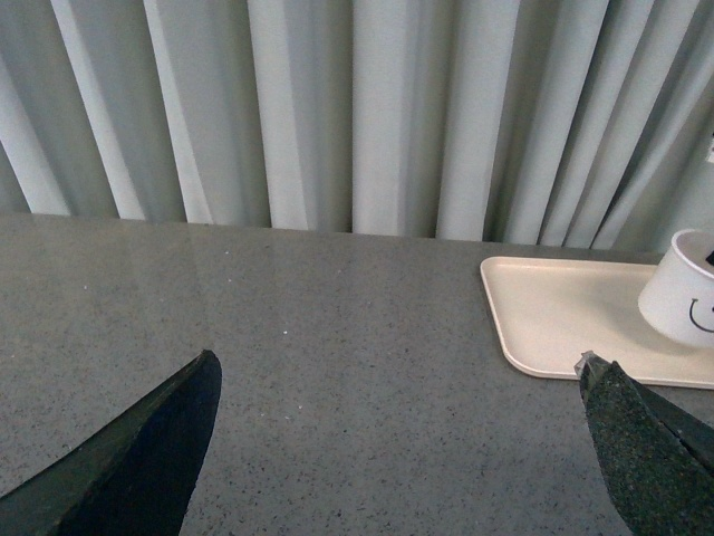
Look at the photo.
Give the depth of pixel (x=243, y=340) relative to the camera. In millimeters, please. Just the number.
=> 469
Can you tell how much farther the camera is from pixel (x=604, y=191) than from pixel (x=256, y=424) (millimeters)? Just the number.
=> 229
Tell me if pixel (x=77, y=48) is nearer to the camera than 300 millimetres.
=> No.
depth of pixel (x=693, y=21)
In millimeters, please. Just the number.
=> 482
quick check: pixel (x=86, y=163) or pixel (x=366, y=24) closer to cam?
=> pixel (x=366, y=24)
